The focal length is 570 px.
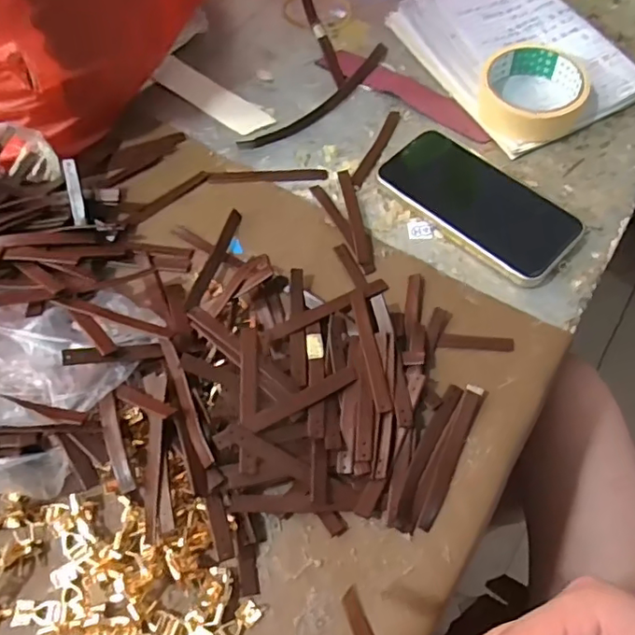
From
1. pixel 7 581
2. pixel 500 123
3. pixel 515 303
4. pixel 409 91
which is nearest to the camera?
pixel 7 581

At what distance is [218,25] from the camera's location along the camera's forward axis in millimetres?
593

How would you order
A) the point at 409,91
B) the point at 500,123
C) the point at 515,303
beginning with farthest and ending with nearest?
1. the point at 409,91
2. the point at 500,123
3. the point at 515,303

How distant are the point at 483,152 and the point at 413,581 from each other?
1.126ft

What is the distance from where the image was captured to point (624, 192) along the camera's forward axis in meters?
0.44

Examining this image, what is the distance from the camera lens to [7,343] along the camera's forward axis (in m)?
0.37

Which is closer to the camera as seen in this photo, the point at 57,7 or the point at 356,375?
the point at 356,375

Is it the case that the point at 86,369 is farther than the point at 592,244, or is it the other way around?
the point at 592,244

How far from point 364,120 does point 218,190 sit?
0.14 meters

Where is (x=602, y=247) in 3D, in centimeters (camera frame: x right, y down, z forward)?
(21.7, -5.3, 41.1)

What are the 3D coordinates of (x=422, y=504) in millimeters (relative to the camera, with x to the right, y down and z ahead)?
(63, 111, 325)

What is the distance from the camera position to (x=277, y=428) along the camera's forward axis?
340 millimetres

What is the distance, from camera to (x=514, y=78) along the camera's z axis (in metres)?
0.51

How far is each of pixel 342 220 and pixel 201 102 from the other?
0.19m

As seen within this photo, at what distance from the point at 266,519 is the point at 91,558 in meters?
0.10

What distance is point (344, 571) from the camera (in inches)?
12.40

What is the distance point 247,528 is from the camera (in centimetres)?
32.6

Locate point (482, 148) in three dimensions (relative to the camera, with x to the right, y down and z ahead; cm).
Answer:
(14.1, -14.2, 47.4)

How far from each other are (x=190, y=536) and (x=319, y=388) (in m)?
0.11

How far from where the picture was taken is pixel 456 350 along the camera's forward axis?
37.8cm

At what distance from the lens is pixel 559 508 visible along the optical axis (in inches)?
19.65

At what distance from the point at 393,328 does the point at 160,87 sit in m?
0.33

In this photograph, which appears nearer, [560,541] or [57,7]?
[57,7]
